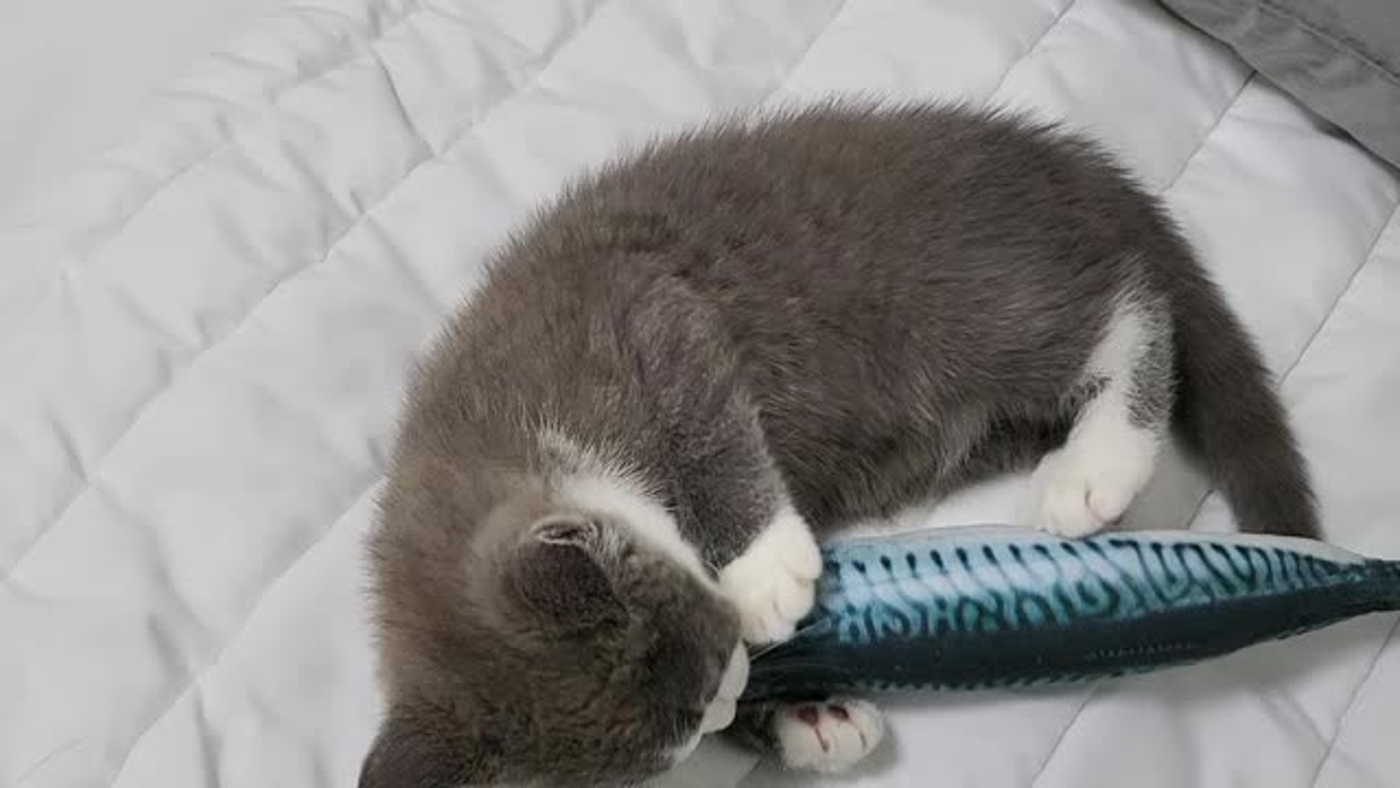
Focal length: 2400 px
**How far is the plush fish toy at (1053, 607) from where the picture was taken? Give it in metres. Just the number.**
0.892

**Say the depth of the point at (574, 410). Give it in metres. Just the number.**
0.928

**Work out how far the point at (574, 410) is from the plush fish toy at (1053, 607). Give it in metres. Just the number.**
0.198

**What's the distance from my viewpoint to the point at (976, 666)? Give it in metres. Just the number.**
0.894

**What's the distance to the point at (1333, 58) from the camera position? Give it in metres. Just the number.**
1.029

**What's the camera depth reading for the point at (178, 276)? Give it in metres. Just the number.**
1.025

